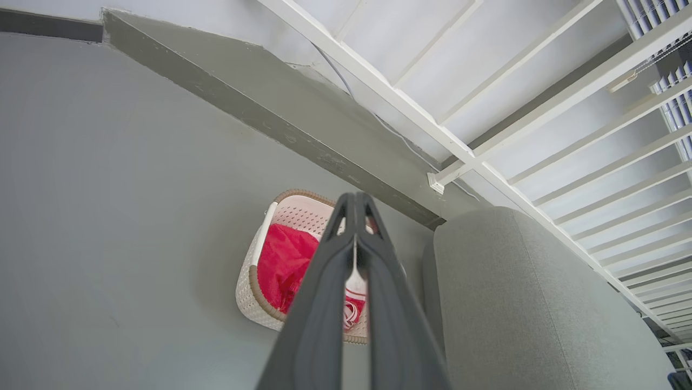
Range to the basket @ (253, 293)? 34.9 centimetres
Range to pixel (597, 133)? 78.7 centimetres
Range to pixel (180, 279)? 41.8 centimetres
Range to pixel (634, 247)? 116.4 centimetres
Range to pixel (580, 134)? 93.0 centimetres
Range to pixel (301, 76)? 82.3 centimetres
